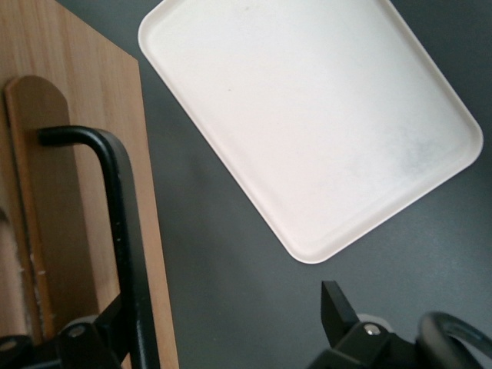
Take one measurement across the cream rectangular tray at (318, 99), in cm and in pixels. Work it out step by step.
Actual size ≈ 27.0 cm
Edge pixels: (218, 153), (402, 20)
Size in pixels = √((402 - 218)² + (153 - 20)²) = 227 px
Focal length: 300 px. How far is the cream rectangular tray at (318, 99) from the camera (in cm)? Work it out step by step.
Distance from the camera = focal length × actual size / size in pixels = 300 × 27.0 / 227 = 35.7 cm
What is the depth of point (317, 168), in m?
0.373
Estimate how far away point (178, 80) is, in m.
0.379
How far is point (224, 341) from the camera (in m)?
0.411
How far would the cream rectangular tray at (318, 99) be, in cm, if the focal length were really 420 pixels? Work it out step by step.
Distance from the camera = focal length × actual size / size in pixels = 420 × 27.0 / 227 = 50.0 cm
